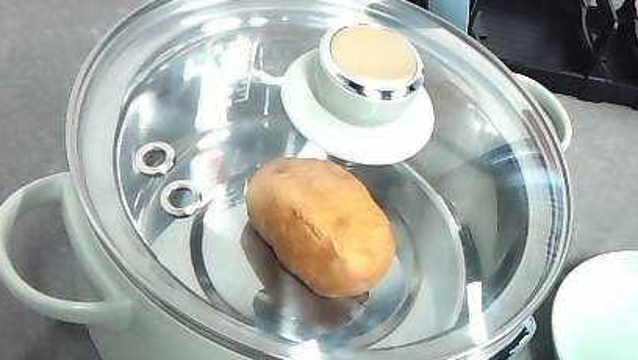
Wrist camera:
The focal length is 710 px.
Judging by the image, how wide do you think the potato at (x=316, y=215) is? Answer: To fit around the potato at (x=316, y=215), the fingers should spread 6.1 cm.
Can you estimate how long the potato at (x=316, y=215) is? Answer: The true length of the potato at (x=316, y=215), not its pixel size, is 9.1 cm.
